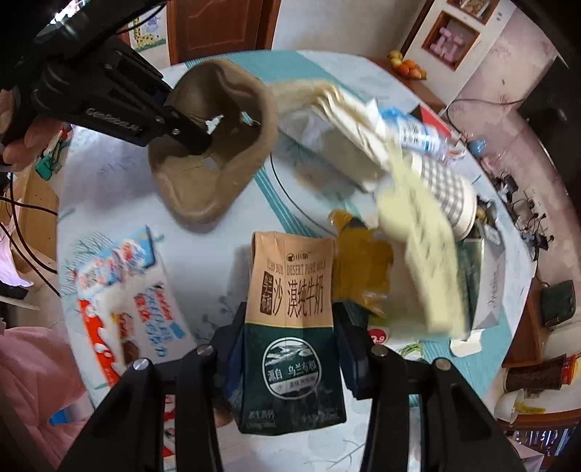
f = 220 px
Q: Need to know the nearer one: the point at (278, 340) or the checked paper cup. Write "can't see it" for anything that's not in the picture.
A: point at (278, 340)
